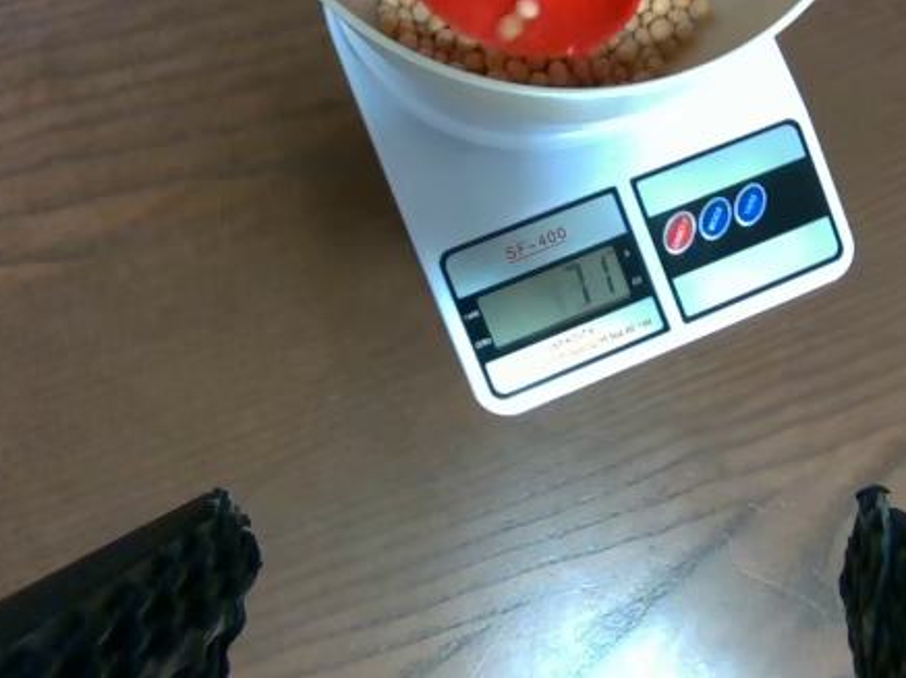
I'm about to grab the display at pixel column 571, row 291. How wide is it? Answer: Approximately 0.7 in.
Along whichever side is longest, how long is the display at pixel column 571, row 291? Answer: Approximately 2.0 in.
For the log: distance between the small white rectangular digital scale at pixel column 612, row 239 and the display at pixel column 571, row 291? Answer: Approximately 1.0 in.
